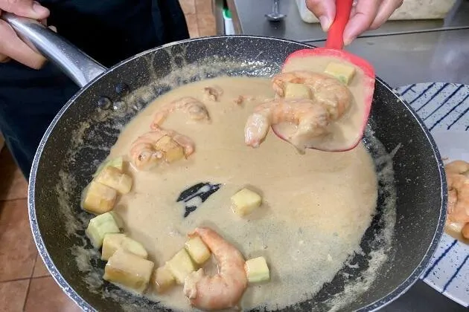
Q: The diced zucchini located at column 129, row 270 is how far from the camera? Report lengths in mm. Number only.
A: 423
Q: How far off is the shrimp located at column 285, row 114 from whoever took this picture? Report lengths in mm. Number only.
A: 457
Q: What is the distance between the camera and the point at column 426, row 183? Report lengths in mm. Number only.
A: 458
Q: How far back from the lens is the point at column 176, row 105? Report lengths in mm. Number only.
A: 523
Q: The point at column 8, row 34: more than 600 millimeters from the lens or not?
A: nope
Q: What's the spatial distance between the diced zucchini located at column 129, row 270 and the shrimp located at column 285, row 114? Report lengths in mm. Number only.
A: 141
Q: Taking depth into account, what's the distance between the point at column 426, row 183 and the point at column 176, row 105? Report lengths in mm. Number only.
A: 188
